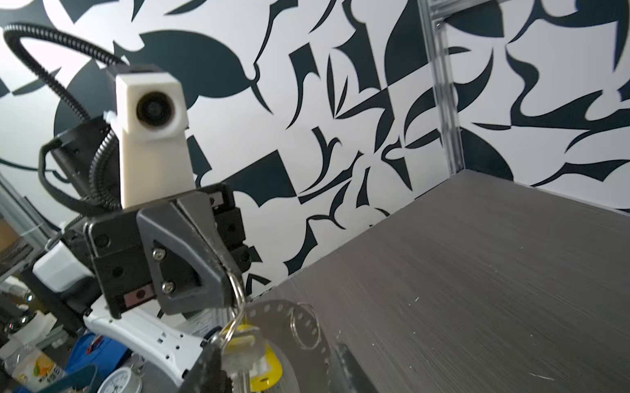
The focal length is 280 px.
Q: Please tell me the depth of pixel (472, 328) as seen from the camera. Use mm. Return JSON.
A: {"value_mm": 484}
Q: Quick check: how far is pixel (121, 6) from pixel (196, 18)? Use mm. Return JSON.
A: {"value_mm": 139}
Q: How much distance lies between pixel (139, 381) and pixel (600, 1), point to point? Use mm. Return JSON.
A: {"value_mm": 1086}
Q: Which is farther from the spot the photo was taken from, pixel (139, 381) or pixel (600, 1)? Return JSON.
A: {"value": "pixel (139, 381)"}
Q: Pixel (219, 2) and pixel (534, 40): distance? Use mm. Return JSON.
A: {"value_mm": 620}
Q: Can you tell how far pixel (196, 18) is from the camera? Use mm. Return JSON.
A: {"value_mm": 542}
